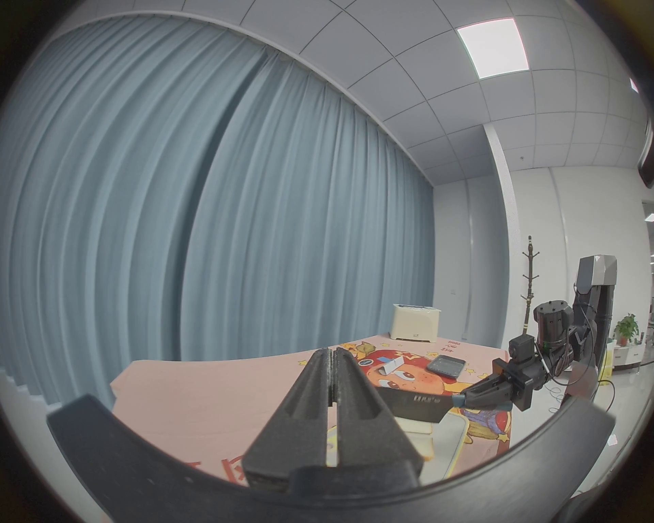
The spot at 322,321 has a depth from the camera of 122.8 centimeters.
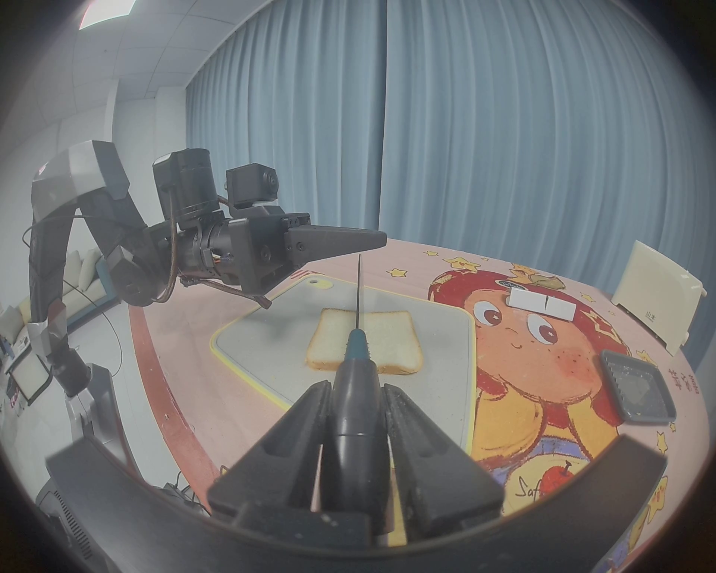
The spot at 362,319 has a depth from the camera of 21.0 centimeters.
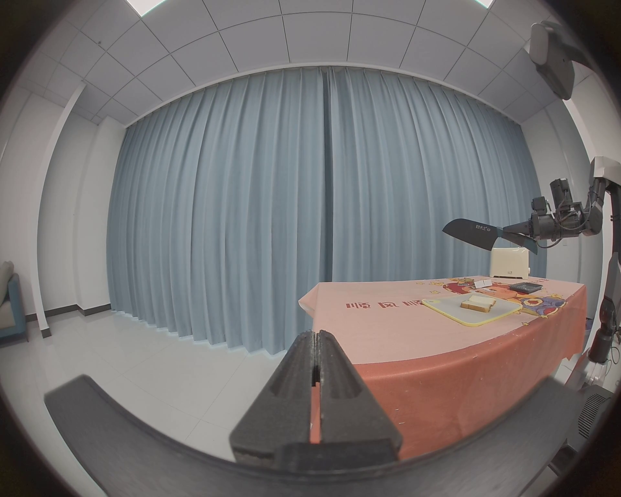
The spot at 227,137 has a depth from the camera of 132.2 centimeters.
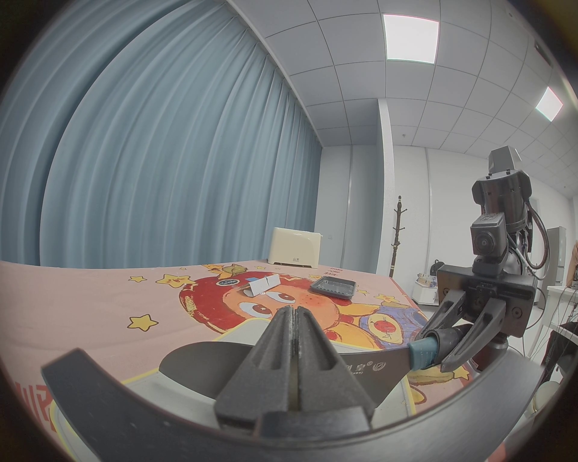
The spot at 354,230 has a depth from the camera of 269.0 centimeters.
